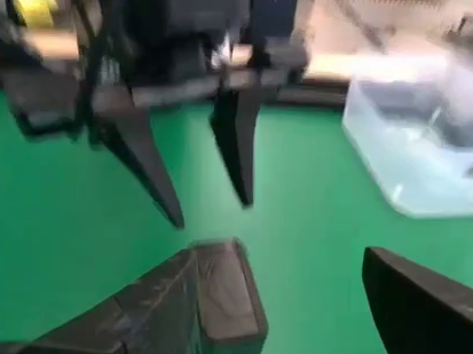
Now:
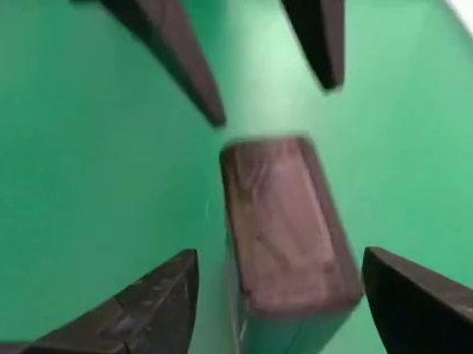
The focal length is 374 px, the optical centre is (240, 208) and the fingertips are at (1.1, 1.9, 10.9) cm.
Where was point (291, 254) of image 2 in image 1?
[230, 309]
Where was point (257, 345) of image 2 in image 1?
out of view
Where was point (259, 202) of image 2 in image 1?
[210, 279]
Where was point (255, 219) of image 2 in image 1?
[208, 289]
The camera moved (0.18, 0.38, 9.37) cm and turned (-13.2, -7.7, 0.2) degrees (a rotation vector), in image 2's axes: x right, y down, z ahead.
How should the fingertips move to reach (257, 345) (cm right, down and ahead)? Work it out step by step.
In image 1: out of view, so can't triangulate
Depth ≈ 10.6 cm
Right of the camera = (x − centre x) × depth / focal length = (257 − 240) × 10.6 / 374 = 0.5 cm
Down from the camera = (y − centre y) × depth / focal length = (345 − 208) × 10.6 / 374 = 3.9 cm
Offset = (right, down, depth) − fingertips = (0.5, 3.9, 10.6) − (1.1, 1.9, 10.9) = (-0.6, 2.0, -0.3) cm
Between the fingers? maybe
